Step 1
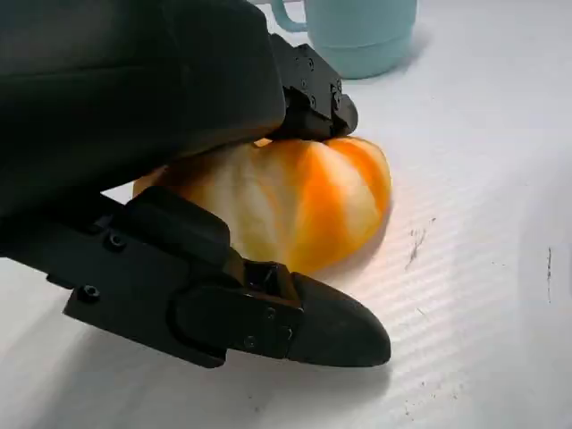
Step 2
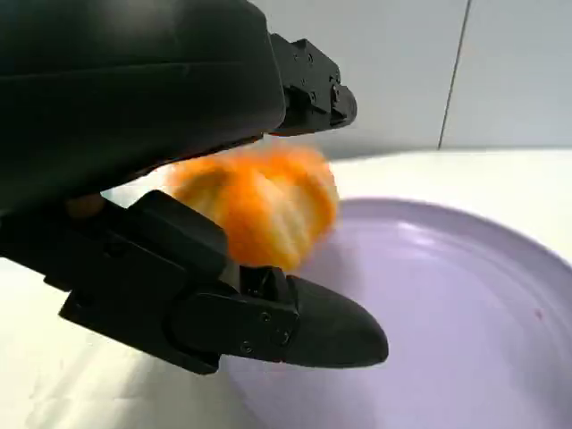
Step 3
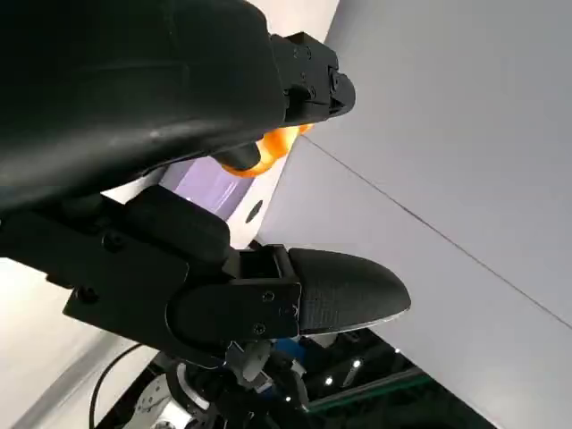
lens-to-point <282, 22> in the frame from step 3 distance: 34.8cm.
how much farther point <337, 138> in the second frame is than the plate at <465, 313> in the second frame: 21.7cm.
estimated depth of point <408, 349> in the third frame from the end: 11.4cm.
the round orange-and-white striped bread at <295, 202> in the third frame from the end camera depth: 12.2cm.
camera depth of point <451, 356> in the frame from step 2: 17.4cm.
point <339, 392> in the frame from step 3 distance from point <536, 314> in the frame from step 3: 324.6cm.
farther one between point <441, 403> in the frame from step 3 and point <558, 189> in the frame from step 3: Point <441, 403> in the frame from step 3.
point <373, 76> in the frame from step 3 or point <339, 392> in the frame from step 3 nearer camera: Point <373, 76> in the frame from step 3.
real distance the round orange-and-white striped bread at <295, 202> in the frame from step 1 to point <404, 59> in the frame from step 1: 19.3cm.
